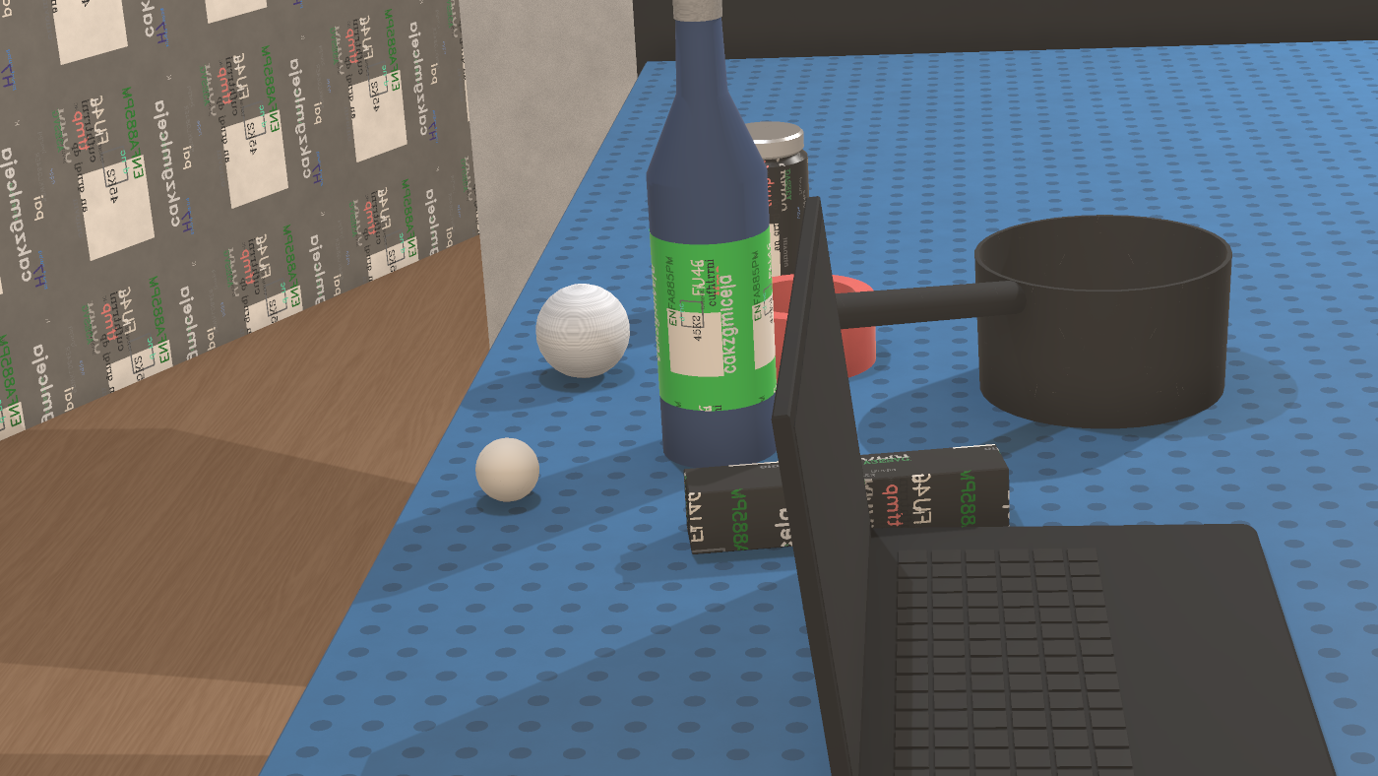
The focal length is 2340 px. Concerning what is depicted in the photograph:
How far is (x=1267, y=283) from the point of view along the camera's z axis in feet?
5.850

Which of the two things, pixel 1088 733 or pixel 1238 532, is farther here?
pixel 1238 532

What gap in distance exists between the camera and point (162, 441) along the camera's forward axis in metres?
4.150

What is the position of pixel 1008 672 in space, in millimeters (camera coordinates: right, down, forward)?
(163, 145, 1195)

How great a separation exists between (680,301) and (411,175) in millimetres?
3626

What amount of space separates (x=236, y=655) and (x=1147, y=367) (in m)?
2.099

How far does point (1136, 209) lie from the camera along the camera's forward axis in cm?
198.2

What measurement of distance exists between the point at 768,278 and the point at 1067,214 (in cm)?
57.4

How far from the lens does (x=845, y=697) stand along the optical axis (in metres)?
1.073

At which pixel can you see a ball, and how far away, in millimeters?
(583, 330), 1630 millimeters

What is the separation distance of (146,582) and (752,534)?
7.851 feet

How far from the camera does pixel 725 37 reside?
8.502ft

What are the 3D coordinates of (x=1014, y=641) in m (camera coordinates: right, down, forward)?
(0.170, 0.132, 1.224)

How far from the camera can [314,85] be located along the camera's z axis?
186.10 inches

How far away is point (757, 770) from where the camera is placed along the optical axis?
44.88 inches

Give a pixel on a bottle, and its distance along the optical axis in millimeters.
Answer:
(711, 262), 1449 millimeters

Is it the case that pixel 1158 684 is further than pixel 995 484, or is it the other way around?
pixel 995 484

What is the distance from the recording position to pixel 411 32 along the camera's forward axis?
4.947 m

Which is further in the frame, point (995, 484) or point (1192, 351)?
point (1192, 351)
